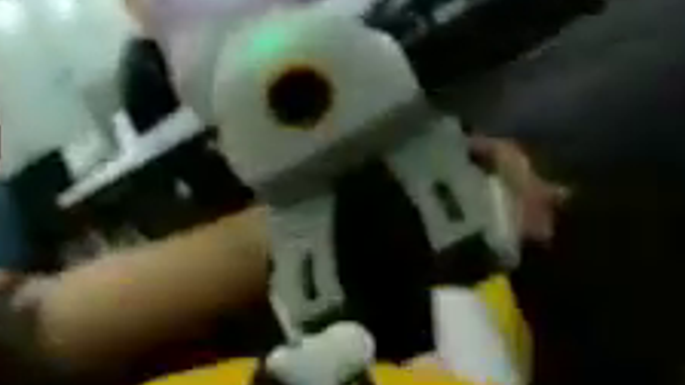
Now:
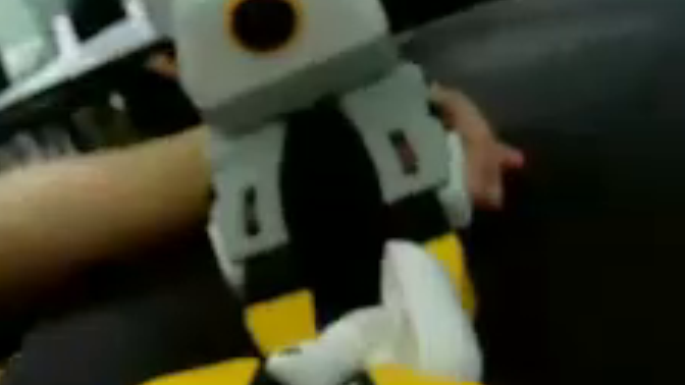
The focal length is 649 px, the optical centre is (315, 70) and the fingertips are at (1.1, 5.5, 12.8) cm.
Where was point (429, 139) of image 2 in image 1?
[471, 186]
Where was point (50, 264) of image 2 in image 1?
[122, 348]
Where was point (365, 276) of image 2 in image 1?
[420, 325]
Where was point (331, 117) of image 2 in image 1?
[379, 177]
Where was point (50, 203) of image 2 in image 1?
[119, 289]
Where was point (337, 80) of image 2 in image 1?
[378, 142]
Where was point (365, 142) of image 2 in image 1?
[411, 197]
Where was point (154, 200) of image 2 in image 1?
[219, 276]
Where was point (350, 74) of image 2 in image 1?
[389, 135]
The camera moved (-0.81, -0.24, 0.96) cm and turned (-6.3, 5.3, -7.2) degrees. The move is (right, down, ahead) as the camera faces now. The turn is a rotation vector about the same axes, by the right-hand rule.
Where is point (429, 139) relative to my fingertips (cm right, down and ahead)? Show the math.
Same point in image 1: (471, 186)
Lens distortion: too large to triangulate
Depth ≈ 20.7 cm
Right of the camera = (x - centre x) * depth / focal length = (429 - 315) * 20.7 / 649 = 3.6 cm
Down from the camera = (y - centre y) * depth / focal length = (139 - 70) * 20.7 / 649 = 2.2 cm
Offset = (right, down, depth) - fingertips = (3.6, 2.2, 20.7) - (1.1, 5.5, 12.8) = (2.5, -3.3, 7.9) cm
Would closing now pinch that exact spot? no
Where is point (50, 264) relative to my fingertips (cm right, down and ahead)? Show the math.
Same point in image 1: (122, 348)
Lens distortion: too large to triangulate
Depth ≈ 32.7 cm
Right of the camera ≈ -14.7 cm
Down from the camera ≈ 10.8 cm
Offset = (right, down, depth) - fingertips = (-14.7, 10.8, 32.7) - (1.1, 5.5, 12.8) = (-15.8, 5.3, 19.9) cm
Would closing now pinch that exact spot? no
